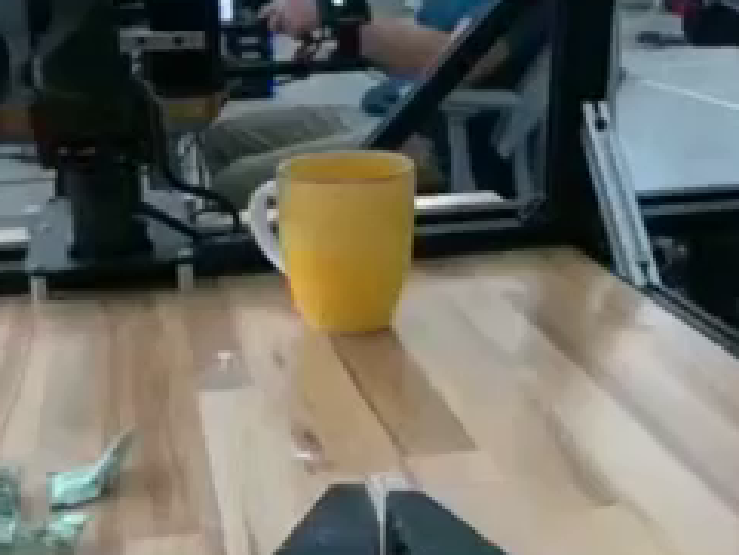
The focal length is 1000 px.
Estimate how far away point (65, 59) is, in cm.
51.1
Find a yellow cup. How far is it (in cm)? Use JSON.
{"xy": [335, 249], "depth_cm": 60.4}
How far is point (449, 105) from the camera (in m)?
0.752
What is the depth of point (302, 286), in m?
0.632
